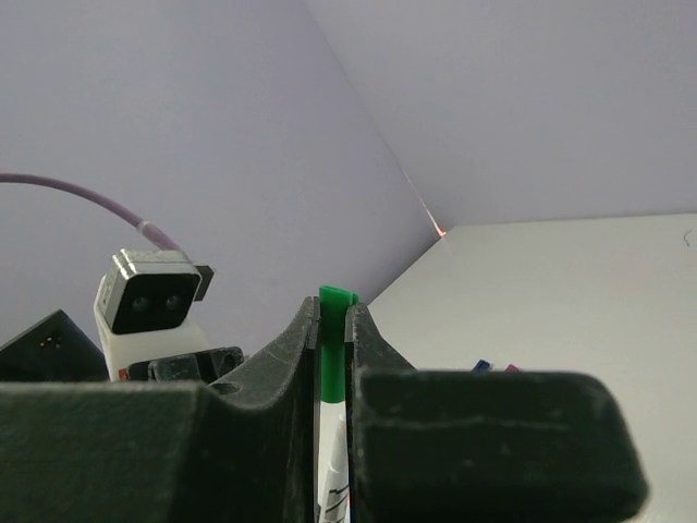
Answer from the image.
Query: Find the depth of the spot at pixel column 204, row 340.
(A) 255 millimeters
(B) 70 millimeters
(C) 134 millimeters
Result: A
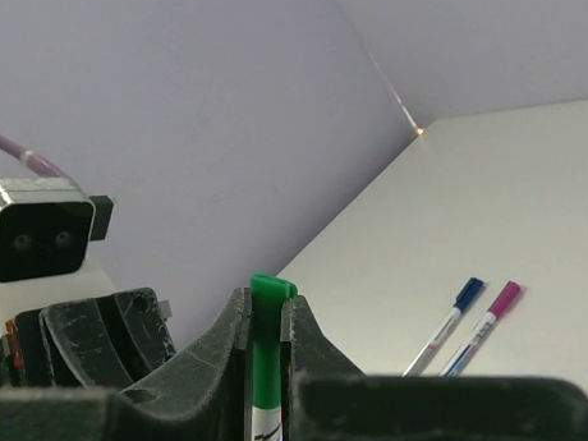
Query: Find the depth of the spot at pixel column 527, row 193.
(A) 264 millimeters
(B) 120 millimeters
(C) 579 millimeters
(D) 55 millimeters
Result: C
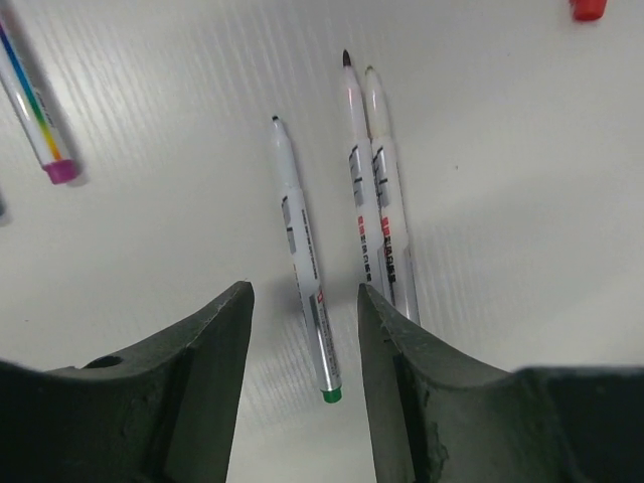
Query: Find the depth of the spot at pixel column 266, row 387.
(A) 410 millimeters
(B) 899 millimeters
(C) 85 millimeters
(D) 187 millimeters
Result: D
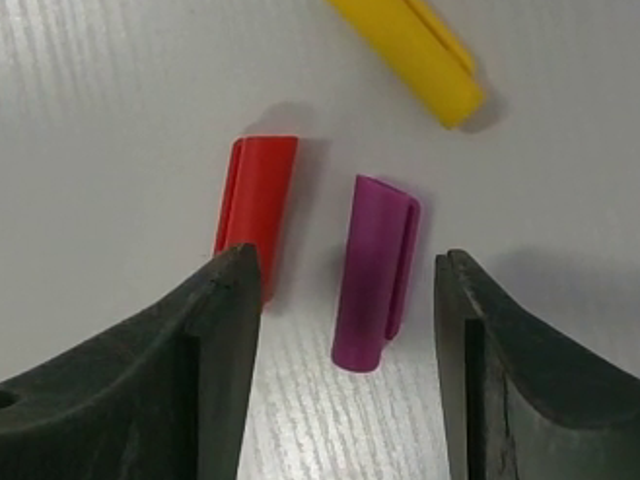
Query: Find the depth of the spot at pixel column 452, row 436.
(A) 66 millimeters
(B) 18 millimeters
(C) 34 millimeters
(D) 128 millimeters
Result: D
